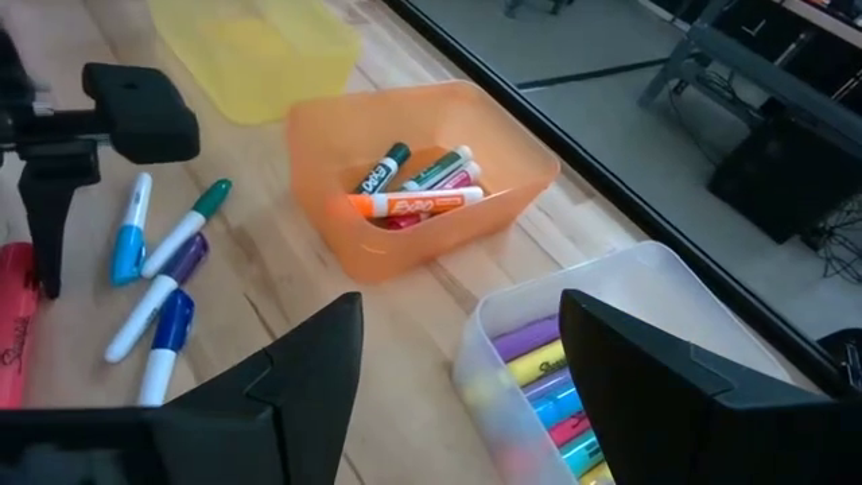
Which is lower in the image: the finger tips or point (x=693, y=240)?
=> The finger tips
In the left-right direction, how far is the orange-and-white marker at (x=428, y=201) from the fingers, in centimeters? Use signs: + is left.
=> +1.0
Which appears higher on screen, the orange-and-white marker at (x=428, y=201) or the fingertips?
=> The orange-and-white marker at (x=428, y=201)
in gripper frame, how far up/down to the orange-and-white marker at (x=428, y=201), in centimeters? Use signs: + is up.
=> -3.2
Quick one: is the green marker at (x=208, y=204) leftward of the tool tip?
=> Yes
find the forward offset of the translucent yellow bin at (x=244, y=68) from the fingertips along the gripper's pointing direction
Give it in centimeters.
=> 25.2
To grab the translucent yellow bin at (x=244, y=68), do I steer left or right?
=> left
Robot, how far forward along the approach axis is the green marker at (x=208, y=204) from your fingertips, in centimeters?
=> 18.7
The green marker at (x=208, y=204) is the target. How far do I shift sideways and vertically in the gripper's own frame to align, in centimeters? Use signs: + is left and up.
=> +15.9, -2.5
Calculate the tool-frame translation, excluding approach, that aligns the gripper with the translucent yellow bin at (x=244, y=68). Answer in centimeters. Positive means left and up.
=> +14.7, +6.2
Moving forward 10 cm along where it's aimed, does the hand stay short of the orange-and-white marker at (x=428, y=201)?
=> Yes
